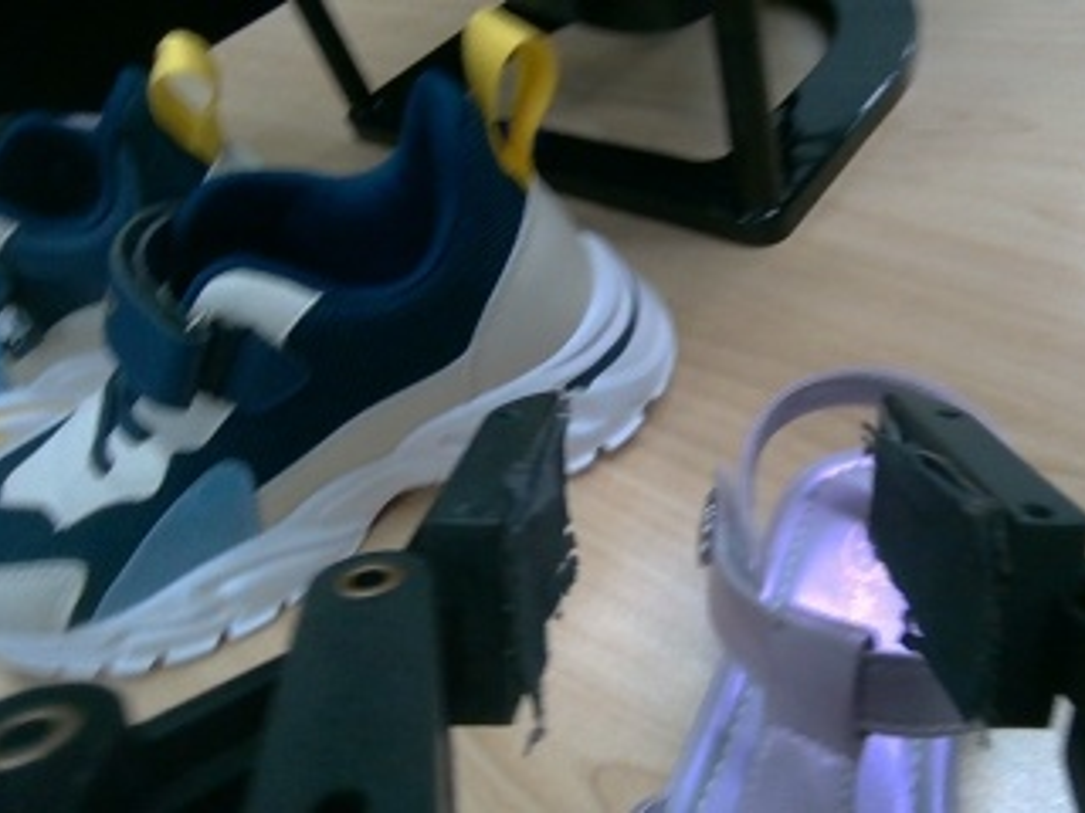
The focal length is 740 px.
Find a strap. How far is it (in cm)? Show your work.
Location: (506, 42)
Opposite edges: (480, 105), (553, 77)
Apparent size = sqrt((553 - 480)^2 + (105 - 77)^2) = 78 px
Physical size ≈ 1.9 cm
Distance from the camera = focal length * physical size / apparent size = 740 * 1.9 / 78 = 18.0 cm
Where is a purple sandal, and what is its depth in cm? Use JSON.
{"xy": [829, 723], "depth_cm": 10.2}
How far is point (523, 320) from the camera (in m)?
0.195
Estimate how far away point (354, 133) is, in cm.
40.5
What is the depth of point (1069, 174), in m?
0.266
